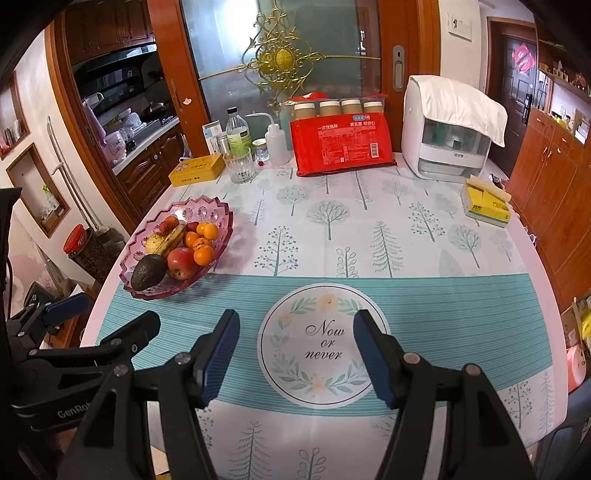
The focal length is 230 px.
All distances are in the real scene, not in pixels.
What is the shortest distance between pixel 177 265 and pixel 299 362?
10.82 inches

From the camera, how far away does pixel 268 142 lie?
0.623 metres

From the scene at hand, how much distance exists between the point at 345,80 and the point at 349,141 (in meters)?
0.254

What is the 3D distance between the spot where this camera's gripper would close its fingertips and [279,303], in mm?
250

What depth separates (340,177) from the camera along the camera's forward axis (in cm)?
59.0

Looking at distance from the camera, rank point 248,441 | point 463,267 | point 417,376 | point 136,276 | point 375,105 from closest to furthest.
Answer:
point 417,376 → point 248,441 → point 136,276 → point 463,267 → point 375,105

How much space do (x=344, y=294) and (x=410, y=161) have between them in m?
0.463

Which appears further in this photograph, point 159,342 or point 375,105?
point 375,105

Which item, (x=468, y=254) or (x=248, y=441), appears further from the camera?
(x=468, y=254)

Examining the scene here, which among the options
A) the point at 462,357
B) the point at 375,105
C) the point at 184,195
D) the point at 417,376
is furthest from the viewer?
the point at 184,195

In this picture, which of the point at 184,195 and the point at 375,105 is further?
the point at 184,195

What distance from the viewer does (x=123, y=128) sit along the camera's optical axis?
108.6cm

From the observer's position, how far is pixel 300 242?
1.492ft

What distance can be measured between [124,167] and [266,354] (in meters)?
1.501

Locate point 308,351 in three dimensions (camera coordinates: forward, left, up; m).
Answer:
(0.317, -0.019, -0.145)

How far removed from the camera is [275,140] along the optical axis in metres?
0.613

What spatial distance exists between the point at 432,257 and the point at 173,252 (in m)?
0.506

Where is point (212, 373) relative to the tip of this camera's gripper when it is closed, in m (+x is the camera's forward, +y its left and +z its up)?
(-0.057, 0.033, -0.008)

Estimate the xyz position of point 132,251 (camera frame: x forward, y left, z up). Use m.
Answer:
(0.425, 0.380, 0.007)

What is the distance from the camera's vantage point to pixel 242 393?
0.924 feet

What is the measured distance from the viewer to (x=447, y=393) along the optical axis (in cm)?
5.6

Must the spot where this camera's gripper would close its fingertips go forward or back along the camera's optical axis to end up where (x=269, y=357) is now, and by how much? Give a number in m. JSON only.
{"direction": "forward", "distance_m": 0.187}

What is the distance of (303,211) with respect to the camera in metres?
0.513

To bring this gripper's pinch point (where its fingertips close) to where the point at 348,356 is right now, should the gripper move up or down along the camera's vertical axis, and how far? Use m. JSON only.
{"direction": "down", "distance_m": 0.114}

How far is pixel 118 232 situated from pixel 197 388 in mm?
1685

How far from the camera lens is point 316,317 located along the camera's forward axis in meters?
0.351

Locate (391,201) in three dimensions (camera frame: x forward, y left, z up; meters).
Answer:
(0.506, -0.232, 0.129)
